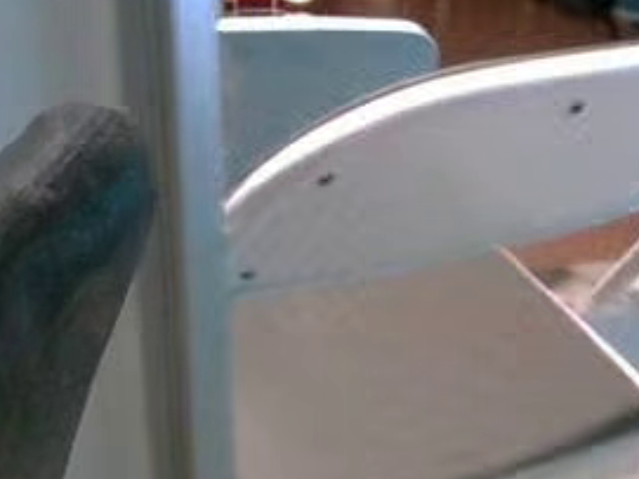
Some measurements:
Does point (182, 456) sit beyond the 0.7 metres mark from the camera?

No.

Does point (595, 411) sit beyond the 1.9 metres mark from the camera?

No.

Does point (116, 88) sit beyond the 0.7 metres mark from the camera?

No.

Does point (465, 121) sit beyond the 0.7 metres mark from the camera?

No.

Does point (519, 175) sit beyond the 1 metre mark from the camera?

No.

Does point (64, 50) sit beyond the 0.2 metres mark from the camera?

Yes.

